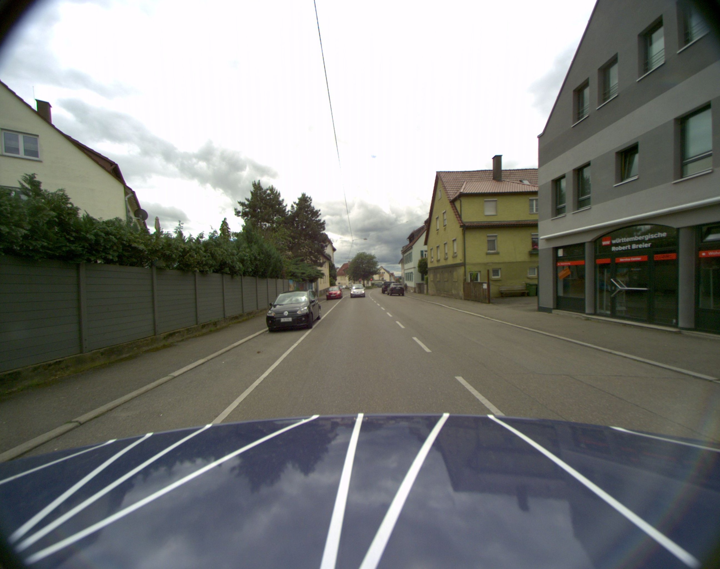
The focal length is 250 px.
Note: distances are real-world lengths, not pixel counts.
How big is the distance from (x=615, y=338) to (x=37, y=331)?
12946 millimetres

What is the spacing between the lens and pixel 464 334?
8.05 metres

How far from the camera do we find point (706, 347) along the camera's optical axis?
596cm

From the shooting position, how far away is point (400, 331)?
8.62 metres

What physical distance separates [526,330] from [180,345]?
11.4 m

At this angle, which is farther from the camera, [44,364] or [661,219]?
[661,219]

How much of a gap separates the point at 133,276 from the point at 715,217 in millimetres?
14024

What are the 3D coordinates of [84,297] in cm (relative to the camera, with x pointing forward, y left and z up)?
(507, 556, -20)

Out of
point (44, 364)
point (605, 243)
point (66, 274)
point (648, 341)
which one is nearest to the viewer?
point (44, 364)

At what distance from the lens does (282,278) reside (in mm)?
18773

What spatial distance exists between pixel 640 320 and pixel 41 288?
627 inches

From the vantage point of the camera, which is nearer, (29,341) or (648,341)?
(29,341)

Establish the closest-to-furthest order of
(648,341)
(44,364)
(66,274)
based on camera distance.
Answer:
(44,364), (66,274), (648,341)

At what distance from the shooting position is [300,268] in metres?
24.0

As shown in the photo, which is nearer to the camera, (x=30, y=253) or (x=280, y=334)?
(x=30, y=253)

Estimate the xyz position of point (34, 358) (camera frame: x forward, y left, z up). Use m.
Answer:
(4.26, 5.51, -1.20)

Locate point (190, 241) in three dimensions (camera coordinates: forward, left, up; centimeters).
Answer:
(983, 663, 178)

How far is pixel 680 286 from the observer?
6.66m

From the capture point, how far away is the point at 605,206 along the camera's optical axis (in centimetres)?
856

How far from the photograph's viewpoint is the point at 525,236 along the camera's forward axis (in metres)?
20.0

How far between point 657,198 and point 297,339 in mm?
11251

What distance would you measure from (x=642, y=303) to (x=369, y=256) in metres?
63.7

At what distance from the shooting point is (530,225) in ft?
64.4
